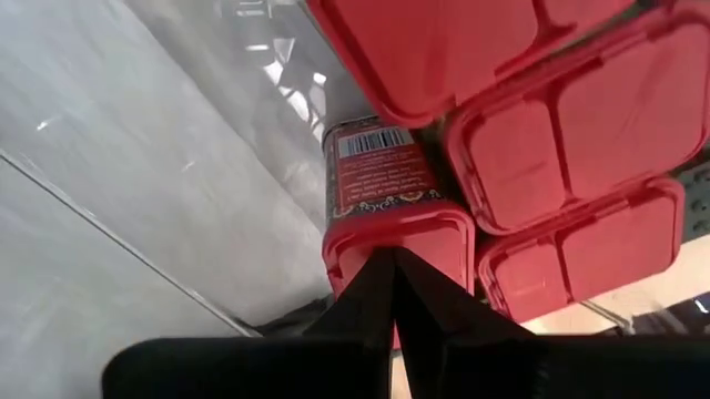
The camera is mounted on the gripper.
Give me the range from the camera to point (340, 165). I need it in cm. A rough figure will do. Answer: Around 14 centimetres
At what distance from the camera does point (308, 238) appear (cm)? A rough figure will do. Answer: Around 22 centimetres
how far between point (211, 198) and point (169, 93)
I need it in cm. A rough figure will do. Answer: Around 6 centimetres
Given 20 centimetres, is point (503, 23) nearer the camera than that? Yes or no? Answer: Yes
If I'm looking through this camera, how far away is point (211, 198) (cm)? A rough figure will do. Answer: Around 20 centimetres
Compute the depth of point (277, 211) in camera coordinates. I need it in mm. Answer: Around 206 millimetres
